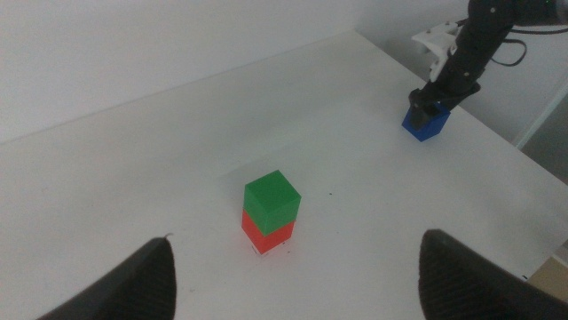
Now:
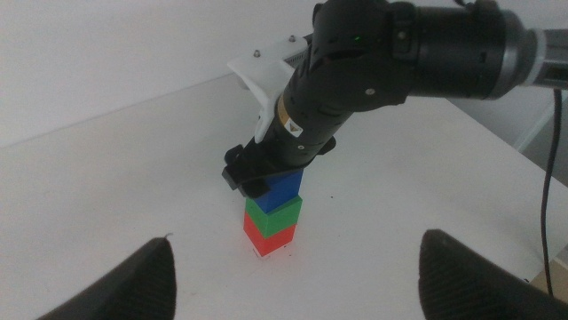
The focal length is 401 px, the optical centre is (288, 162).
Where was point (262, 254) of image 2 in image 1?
[261, 252]
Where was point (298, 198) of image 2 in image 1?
[297, 195]
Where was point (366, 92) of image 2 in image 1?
moved
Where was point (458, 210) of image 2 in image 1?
[457, 206]
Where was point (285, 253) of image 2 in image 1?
[284, 250]
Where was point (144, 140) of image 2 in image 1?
[142, 138]
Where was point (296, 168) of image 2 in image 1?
moved
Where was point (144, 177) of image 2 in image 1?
[143, 175]
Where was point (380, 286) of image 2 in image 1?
[379, 283]
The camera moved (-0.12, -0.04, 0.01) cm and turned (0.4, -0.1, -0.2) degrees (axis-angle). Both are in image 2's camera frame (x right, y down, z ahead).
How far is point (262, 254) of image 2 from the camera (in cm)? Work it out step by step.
Match in image 1: (261, 252)
Lens distortion: small
Corrected for the turn = (261, 252) rotated by (-0.4, 0.1, 0.2) degrees = (261, 255)
Shift in x = 261 − 262 = -1 px, too small to triangulate
Depth by eye ≈ 53.0 cm
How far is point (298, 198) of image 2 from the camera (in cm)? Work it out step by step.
Match in image 1: (297, 195)
Lens distortion: small
Corrected for the turn = (297, 195) rotated by (-0.4, 0.1, 0.2) degrees = (298, 198)
Shift in x = 298 − 298 = 0 px, too small to triangulate
Depth by eye ≈ 47.6 cm
